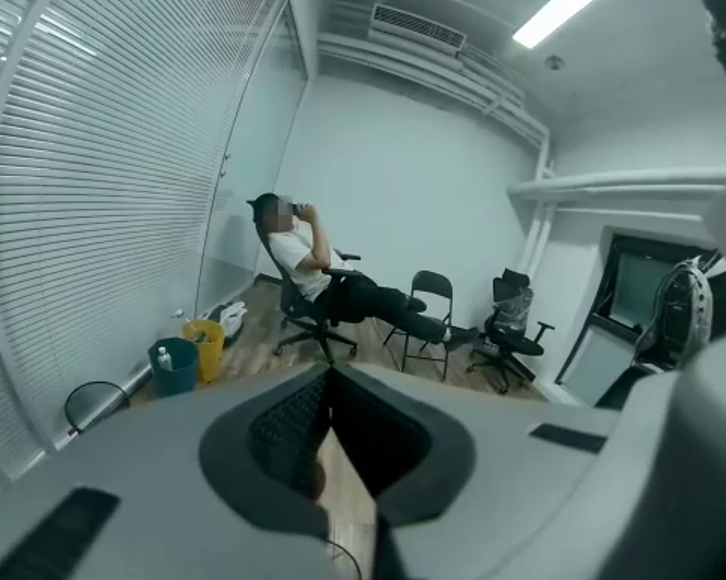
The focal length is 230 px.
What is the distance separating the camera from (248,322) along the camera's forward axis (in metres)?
1.645

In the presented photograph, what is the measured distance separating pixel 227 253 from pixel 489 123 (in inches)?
123.13

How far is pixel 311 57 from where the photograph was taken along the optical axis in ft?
4.619

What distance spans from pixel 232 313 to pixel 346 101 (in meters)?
2.300

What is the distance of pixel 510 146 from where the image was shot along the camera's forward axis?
2236mm

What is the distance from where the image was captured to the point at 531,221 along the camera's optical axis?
2559 mm

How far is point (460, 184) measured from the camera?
228.7cm

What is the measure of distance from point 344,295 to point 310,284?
0.225 meters

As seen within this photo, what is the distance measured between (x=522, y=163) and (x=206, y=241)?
345.1 centimetres

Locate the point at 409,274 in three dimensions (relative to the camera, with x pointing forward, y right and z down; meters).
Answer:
(2.493, 0.515, -0.168)

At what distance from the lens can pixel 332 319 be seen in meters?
1.456

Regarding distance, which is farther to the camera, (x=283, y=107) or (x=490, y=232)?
(x=490, y=232)

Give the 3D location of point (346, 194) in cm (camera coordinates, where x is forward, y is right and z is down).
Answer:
(214.0, -15.4, -96.3)

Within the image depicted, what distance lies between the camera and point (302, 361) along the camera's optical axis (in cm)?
149.0

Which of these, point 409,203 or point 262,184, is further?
point 409,203

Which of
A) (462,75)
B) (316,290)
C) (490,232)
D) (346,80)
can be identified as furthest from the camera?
(490,232)

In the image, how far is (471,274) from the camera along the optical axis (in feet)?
8.566

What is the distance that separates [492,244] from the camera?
8.357 feet

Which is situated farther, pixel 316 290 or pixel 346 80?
pixel 346 80

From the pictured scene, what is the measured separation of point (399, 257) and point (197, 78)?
222.9 cm

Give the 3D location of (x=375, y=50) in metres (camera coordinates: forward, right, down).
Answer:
(1.394, 0.195, -2.179)

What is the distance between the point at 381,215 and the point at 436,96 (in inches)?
61.42

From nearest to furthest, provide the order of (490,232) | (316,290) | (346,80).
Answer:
(316,290)
(346,80)
(490,232)
